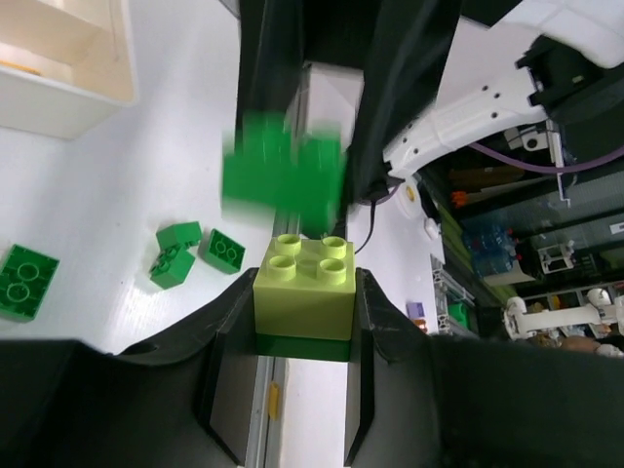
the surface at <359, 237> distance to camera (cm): 71.3
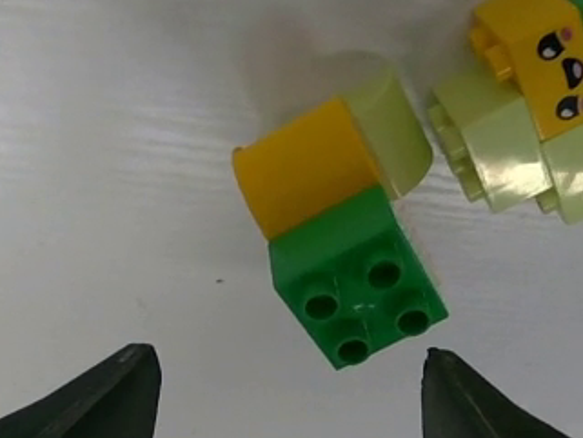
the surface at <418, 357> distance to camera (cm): 28.4
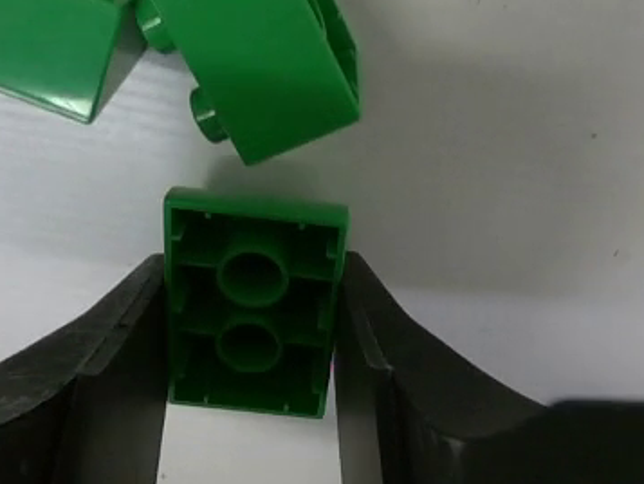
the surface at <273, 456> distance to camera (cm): 18.3
